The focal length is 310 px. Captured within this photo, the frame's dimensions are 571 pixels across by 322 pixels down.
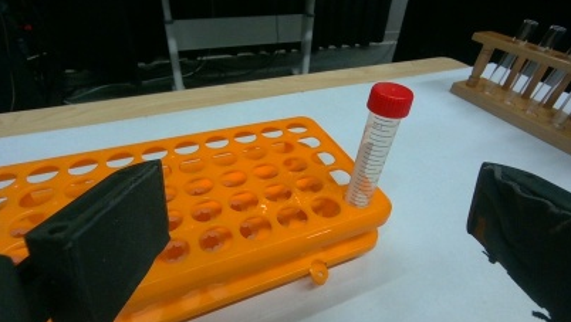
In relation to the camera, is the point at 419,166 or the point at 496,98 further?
the point at 496,98

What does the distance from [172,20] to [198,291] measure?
5.125ft

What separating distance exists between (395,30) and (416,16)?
1.448 meters

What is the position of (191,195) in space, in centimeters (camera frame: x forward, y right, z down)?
(19.6, -6.0, 2.2)

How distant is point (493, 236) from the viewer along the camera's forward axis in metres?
0.077

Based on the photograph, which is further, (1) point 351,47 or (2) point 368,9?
(1) point 351,47

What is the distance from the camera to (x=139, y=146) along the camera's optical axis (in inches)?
8.89

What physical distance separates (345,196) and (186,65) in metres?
2.016

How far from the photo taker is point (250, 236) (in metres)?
0.175

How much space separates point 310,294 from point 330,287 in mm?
14

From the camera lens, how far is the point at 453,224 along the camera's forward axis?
0.247m

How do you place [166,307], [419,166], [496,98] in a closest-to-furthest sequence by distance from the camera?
[166,307], [419,166], [496,98]

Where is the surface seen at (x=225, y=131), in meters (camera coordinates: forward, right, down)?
(0.248, -0.048, -0.024)

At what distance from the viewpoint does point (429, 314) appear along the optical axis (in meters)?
0.188

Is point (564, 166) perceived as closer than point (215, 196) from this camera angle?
No

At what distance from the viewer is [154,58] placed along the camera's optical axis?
1.961 metres

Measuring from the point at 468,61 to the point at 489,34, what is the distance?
894mm

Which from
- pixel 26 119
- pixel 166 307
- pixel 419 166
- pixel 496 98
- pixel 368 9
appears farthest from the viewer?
pixel 368 9

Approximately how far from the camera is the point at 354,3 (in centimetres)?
228.1

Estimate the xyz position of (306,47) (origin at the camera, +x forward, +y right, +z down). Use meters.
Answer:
(1.789, 0.119, -0.660)

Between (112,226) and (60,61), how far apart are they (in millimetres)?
2003

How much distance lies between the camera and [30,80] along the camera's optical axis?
1.178 m

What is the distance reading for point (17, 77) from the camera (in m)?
1.115
